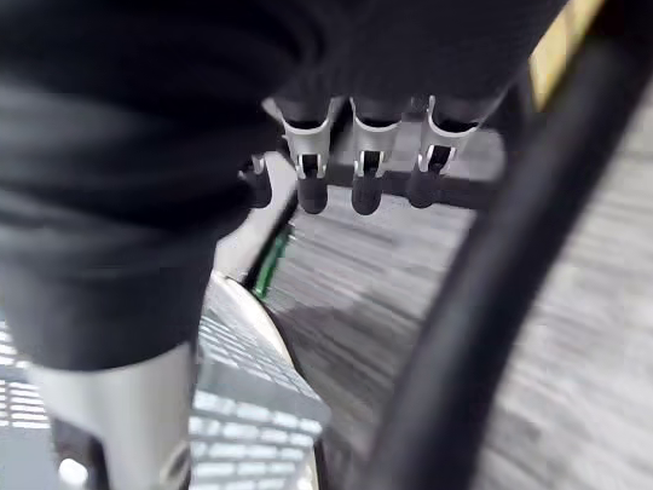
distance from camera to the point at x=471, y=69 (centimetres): 8.1
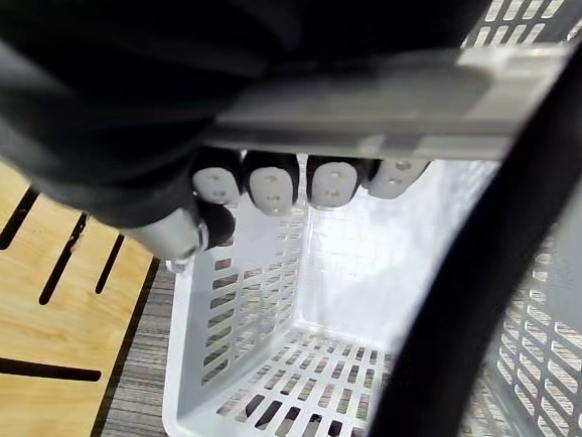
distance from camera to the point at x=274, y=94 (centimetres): 6.3
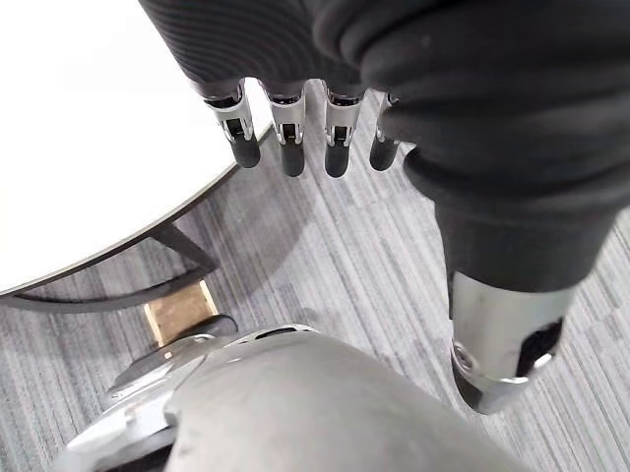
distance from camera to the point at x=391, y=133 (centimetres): 6.9
